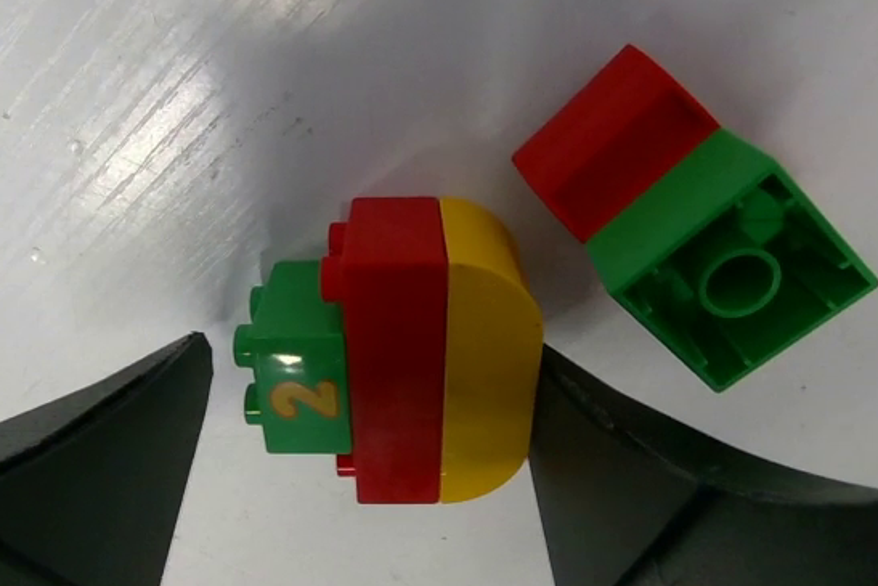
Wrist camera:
(1) Tell me the distance between the camera and the red lego at pixel x=633, y=124.
(A) 0.164 m
(B) 0.114 m
Solution: B
(2) Tell me the distance between the camera and the green brick at pixel x=726, y=260.
(A) 0.205 m
(B) 0.108 m
Solution: B
(3) How much is the width of the red lego at pixel x=633, y=124, in metres?
Solution: 0.031 m
(4) Find the true width of the green brick at pixel x=726, y=260.
(A) 0.051 m
(B) 0.031 m
Solution: B
